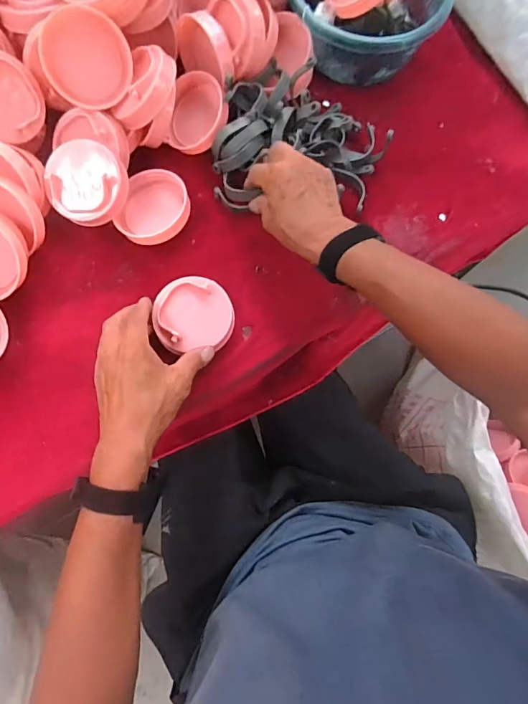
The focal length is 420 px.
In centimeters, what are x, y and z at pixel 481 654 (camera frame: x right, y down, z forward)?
(13.0, 18.1, 25.0)

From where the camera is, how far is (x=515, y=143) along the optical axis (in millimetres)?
538

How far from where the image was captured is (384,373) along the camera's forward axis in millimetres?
1223

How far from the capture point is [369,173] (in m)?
0.541

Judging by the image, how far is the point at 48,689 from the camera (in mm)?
321

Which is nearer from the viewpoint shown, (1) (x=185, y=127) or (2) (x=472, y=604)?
(2) (x=472, y=604)

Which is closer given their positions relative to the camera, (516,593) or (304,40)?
(516,593)

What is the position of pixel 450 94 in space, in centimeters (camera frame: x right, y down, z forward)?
(25.3, -35.0, 56.9)

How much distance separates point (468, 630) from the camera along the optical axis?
26.9 centimetres

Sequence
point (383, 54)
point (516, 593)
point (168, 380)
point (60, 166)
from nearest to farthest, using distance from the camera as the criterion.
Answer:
point (516, 593)
point (168, 380)
point (60, 166)
point (383, 54)

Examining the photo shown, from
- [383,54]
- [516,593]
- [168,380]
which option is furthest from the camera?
[383,54]

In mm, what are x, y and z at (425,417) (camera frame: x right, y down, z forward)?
(286, 116, 739)

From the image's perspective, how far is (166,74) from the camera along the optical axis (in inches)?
18.52

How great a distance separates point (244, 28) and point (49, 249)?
13.74 inches

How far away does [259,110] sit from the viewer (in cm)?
51.2

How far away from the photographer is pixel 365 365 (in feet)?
4.140

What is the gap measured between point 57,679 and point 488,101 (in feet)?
2.577

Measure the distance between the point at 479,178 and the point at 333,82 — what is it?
0.782 feet

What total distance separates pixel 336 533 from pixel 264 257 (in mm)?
338

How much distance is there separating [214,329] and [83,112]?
290 mm

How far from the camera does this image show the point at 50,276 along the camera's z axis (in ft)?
1.639

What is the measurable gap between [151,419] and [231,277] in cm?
21.5

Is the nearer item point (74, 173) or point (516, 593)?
point (516, 593)
